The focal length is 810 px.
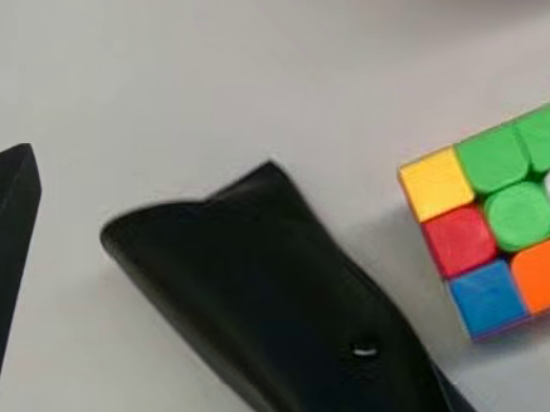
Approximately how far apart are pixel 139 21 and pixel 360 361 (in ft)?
0.569

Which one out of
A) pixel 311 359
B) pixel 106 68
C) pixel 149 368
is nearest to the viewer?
pixel 311 359

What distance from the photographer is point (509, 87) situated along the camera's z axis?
0.974 feet

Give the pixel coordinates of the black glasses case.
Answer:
[321,346]

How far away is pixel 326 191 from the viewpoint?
0.306 m

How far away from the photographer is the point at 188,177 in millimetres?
321

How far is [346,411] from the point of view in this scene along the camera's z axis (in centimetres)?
25.2

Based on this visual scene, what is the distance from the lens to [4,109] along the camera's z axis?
348 millimetres

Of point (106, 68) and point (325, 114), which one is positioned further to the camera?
point (106, 68)

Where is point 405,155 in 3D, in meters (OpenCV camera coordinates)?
(0.048, -0.019, 0.301)

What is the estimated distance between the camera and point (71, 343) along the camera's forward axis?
0.320 m

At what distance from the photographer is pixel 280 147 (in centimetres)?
31.4

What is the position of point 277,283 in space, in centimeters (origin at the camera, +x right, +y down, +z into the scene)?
(0.1, 2.5, 26.6)

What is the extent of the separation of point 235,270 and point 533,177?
0.323ft

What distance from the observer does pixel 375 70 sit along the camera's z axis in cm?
31.0

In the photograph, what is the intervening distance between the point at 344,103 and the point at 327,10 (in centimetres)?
3.9

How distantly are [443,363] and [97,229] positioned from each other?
0.475 ft
